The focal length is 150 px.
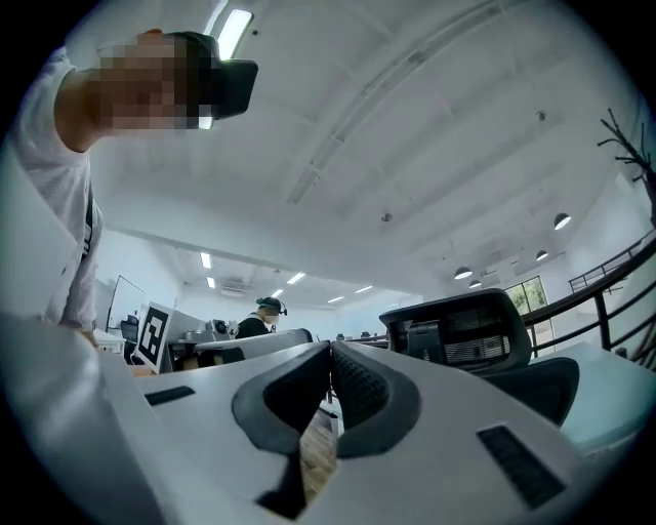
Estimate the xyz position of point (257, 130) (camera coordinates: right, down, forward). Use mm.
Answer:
(-1167, -2160, 1938)

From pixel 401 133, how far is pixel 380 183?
43.47 inches

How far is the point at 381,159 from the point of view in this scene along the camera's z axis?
260.9cm

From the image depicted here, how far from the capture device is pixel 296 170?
8.768 ft

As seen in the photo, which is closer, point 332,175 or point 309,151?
point 309,151

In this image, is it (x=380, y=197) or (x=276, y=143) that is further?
(x=380, y=197)

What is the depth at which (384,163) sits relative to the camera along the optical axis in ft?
8.802

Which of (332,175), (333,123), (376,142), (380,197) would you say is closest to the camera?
(333,123)

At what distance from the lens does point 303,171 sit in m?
2.684

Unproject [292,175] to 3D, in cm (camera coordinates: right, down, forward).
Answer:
(-72.3, -171.8, 277.4)

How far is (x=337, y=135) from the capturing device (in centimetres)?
205.1

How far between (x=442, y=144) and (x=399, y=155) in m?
0.948

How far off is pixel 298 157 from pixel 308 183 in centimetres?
56.3

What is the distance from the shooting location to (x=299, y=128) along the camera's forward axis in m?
2.003

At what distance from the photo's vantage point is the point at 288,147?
7.443 feet

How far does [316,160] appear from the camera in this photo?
2.470 meters

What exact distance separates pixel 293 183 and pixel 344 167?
1.069 meters

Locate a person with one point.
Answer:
(256, 320)
